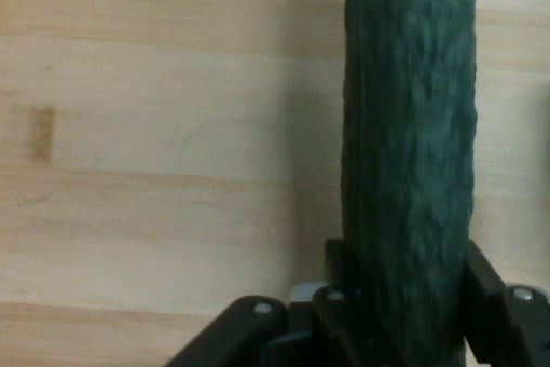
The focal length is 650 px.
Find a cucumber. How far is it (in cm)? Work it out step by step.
Pixel: (410, 68)
Endpoints: (343, 133), (474, 137)
Size in the image = sqrt((474 - 343)^2 + (137 - 133)^2) = 131 px
Actual size ≈ 3.1 cm
Depth = focal length * actual size / size in the image = 650 * 3.1 / 131 = 15.4 cm
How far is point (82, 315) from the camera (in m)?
0.22
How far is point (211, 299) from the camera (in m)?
0.23
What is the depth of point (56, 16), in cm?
24.8
